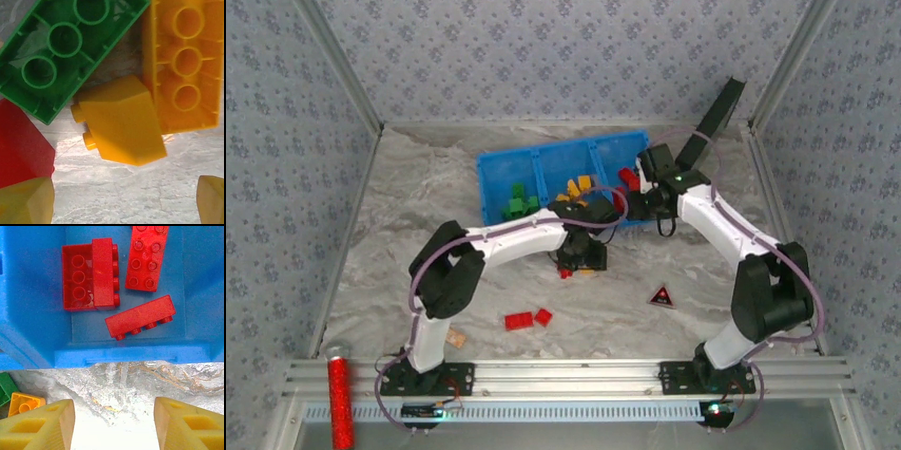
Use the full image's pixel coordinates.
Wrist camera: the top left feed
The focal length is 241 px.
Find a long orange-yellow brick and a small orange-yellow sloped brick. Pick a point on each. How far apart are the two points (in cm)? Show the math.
Long orange-yellow brick: at (187, 53), depth ≈ 10.5 cm
Small orange-yellow sloped brick: at (118, 129), depth ≈ 9.8 cm
Gap across the image ≈ 4.4 cm
Depth gap = 10.5 − 9.8 = 0.7 cm
Straight-line distance = √(gap across the image² + depth gap²) = √(4.4² + 0.7²) = 4.5 cm
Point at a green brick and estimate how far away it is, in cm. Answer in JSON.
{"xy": [66, 35], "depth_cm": 9.6}
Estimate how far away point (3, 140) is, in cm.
9.0
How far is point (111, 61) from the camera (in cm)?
11.7
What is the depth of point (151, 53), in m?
0.097
